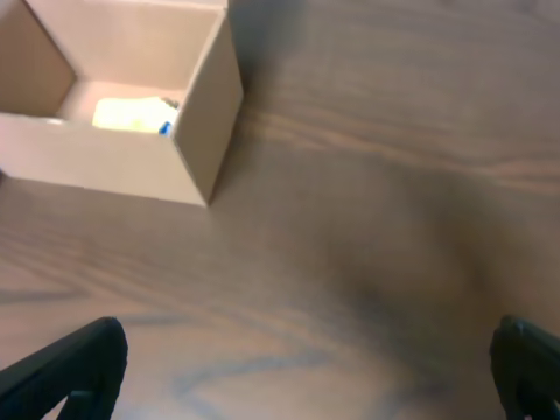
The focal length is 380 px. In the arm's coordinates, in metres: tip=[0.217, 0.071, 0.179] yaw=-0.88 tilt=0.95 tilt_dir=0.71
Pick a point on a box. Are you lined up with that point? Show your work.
Box: pixel (53, 54)
Going straight down, the gripper lands at: (309, 396)
Error right in the picture ≈ -0.252 m
Error up in the picture ≈ 0.294 m
Picture right, in the arm's axes = (cos(yaw), sin(yaw)) = (cos(-0.88), sin(-0.88)) = (0.637, -0.771)
Picture up, in the arm's axes = (-sin(yaw), cos(yaw)) = (0.771, 0.637)
Move = error right · picture right + error up · picture up = -0.252 · (0.637, -0.771) + 0.294 · (0.771, 0.637) = (0.066, 0.382) m
New position = tip + move = (0.217, 0.071) + (0.066, 0.382) = (0.283, 0.453) m
Distance to move = √(0.066² + 0.382²) = 0.388 m
Lined up (within 0.02 m)? 0.388 ≥ 0.02, so no
